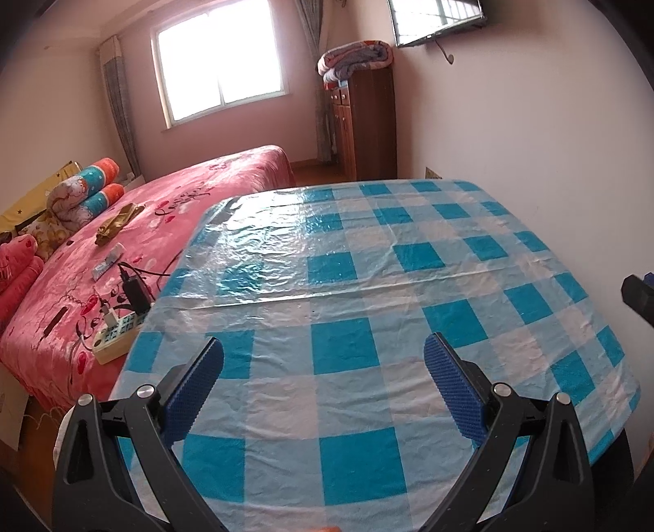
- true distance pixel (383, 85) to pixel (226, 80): 1813 millimeters
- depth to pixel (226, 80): 1989 millimeters
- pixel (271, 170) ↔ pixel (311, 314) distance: 1114 millimeters
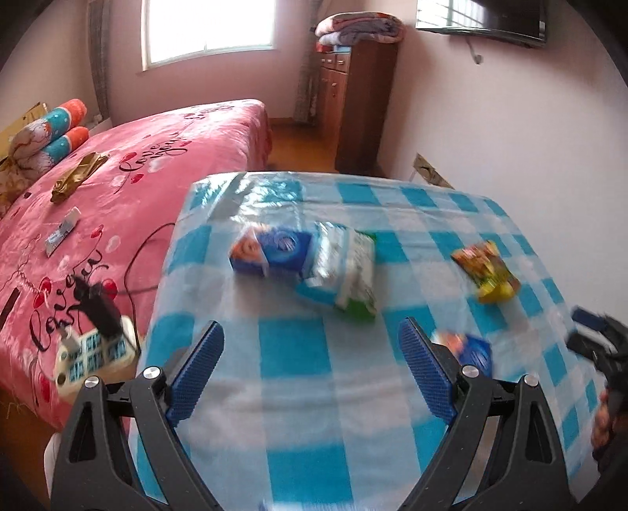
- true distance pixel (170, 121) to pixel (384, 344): 1410 millimeters
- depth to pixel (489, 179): 647 millimeters
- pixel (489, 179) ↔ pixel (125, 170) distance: 1260 millimeters
